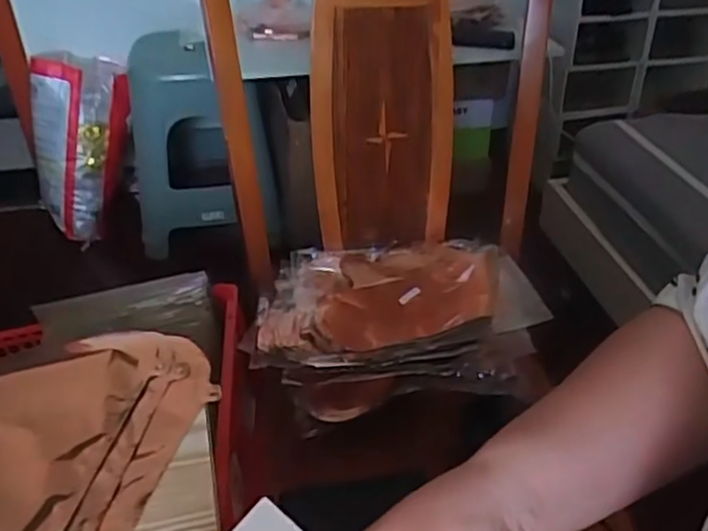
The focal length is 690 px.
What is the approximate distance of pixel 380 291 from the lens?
915 millimetres

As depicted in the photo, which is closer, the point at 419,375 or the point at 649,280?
the point at 419,375

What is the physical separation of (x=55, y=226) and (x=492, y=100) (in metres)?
1.498

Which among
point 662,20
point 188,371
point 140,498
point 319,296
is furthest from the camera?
point 662,20

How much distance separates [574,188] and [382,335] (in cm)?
116.8

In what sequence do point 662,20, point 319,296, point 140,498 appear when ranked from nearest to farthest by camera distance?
point 140,498, point 319,296, point 662,20

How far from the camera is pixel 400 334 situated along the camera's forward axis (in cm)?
83.8

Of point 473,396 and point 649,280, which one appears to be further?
point 649,280

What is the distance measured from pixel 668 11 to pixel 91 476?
2.493m

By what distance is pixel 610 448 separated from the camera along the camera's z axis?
1.148 feet

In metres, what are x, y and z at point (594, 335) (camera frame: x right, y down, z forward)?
(0.698, 0.204, 1.976)

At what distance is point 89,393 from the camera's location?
46.1 cm

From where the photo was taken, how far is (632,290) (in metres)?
2.039

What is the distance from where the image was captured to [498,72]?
2379 mm

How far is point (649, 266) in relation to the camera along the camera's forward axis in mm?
1976

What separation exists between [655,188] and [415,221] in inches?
43.67

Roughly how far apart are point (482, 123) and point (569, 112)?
0.319 metres

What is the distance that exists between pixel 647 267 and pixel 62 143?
1742 mm

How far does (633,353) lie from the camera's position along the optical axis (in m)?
0.387

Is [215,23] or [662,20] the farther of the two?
[662,20]

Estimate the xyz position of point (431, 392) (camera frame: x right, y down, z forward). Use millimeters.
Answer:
(90, 147, 798)

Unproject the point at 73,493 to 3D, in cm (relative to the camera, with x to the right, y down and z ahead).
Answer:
(-15.6, 12.7, 39.2)

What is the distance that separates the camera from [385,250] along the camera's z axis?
97.6 cm
